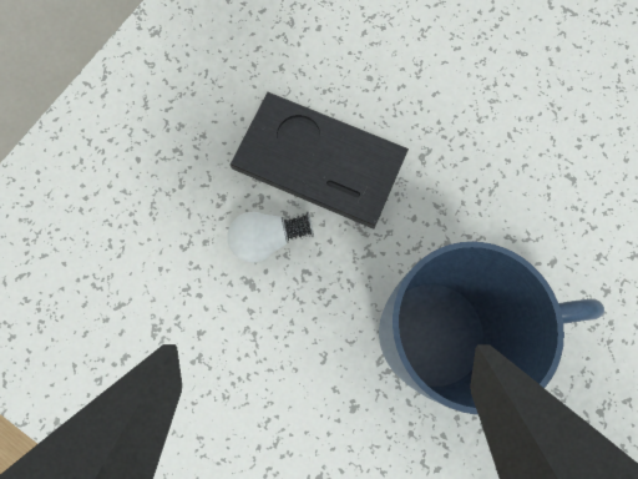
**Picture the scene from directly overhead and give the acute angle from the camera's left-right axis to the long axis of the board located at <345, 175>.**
24°

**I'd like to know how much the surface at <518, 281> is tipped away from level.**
89°

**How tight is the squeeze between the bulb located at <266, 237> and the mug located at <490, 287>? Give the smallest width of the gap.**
5.8 cm

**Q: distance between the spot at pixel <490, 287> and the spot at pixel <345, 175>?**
11.2 cm

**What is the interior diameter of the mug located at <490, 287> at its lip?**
6.9 cm

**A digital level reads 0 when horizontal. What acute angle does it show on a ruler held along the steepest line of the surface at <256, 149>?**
0°

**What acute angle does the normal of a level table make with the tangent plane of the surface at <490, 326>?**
5°

